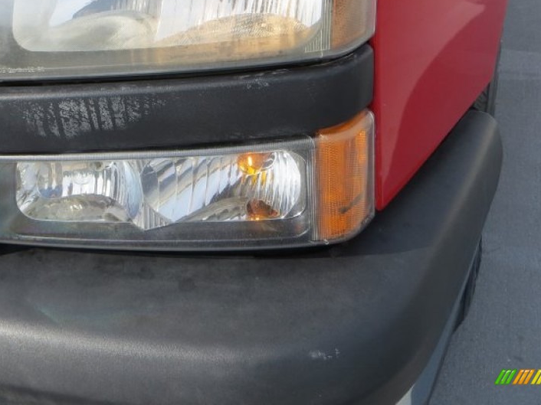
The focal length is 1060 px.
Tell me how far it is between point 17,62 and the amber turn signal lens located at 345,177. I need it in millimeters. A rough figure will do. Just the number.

371

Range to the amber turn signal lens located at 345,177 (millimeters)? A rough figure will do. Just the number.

1112

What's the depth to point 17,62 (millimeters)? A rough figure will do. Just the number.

1145

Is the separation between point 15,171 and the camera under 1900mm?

Yes

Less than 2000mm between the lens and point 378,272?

Yes

